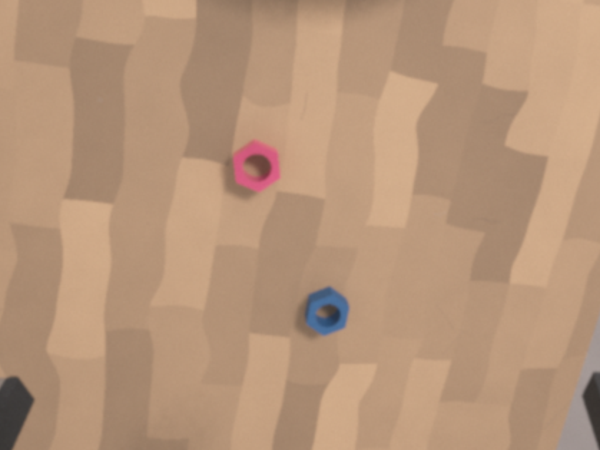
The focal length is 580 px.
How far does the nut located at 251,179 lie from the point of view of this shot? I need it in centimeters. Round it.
Roughly 26 cm

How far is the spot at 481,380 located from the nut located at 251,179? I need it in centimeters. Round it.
Roughly 17 cm

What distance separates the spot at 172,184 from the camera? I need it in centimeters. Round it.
Roughly 26 cm

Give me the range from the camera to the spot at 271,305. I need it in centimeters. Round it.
Roughly 29 cm

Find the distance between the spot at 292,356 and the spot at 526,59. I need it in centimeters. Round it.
Roughly 18 cm

